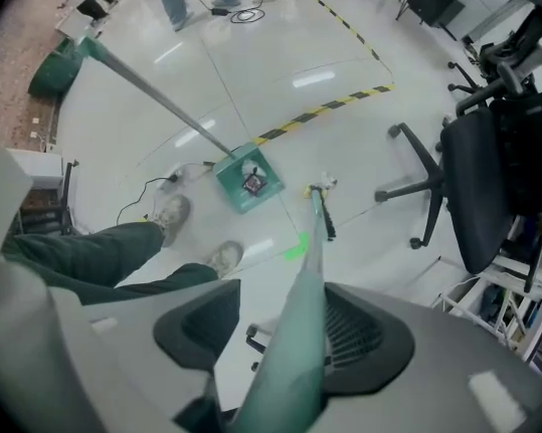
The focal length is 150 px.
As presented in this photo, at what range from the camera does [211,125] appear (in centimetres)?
68.3

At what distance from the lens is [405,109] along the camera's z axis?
1.877 feet

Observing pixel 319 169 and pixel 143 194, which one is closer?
pixel 319 169

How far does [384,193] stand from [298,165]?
431 mm

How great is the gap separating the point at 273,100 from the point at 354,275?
1.001m

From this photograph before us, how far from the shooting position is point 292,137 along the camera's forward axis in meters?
0.659

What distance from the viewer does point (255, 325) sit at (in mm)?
800

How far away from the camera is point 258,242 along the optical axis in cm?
73.4

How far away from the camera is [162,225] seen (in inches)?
25.66

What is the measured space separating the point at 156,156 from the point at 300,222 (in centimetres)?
88.3

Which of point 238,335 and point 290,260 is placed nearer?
point 290,260

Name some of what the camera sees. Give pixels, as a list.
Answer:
- green broom (305, 323)

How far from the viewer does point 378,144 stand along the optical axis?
622mm

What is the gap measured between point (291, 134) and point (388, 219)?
66.3 centimetres

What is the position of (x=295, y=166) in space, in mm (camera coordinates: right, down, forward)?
(111, -234, 675)

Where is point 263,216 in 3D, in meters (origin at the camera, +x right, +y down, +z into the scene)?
(-0.034, 0.000, 0.716)

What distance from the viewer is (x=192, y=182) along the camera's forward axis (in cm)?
72.7

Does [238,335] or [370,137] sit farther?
[238,335]
